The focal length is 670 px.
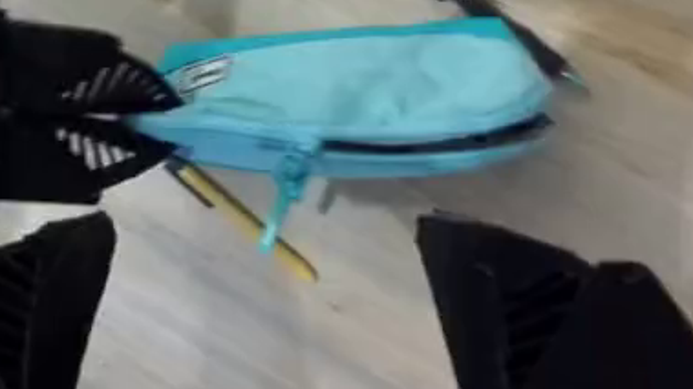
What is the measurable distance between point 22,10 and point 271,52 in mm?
209

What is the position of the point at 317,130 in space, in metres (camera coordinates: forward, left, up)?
(0.310, 0.014, 0.030)

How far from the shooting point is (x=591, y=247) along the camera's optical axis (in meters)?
0.397

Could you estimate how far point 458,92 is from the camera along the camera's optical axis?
12.51 inches

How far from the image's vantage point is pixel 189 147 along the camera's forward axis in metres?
0.346

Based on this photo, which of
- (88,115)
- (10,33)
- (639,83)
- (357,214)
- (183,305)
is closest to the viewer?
(10,33)

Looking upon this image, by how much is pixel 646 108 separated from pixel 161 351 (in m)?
0.351

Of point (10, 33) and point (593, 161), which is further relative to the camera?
point (593, 161)

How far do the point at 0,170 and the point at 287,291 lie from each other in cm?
20.8

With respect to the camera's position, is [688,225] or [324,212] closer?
[688,225]

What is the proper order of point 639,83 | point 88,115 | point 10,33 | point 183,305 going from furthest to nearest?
point 183,305
point 639,83
point 88,115
point 10,33

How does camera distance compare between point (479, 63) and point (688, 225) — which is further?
point (688, 225)

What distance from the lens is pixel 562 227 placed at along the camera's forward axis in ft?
1.305

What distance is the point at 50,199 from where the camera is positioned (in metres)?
0.315

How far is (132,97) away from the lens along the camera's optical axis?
0.331 m

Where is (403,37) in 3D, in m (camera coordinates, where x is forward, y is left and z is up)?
(0.354, -0.029, 0.082)

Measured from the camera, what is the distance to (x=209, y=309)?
0.464m

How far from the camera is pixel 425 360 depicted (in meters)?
0.437

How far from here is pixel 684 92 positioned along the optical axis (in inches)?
14.48

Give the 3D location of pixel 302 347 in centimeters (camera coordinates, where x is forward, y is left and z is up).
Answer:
(45.5, 3.0, -10.4)

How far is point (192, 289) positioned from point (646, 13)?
1.054ft

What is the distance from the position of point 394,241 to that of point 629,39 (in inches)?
6.69

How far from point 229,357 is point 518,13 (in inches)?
11.49
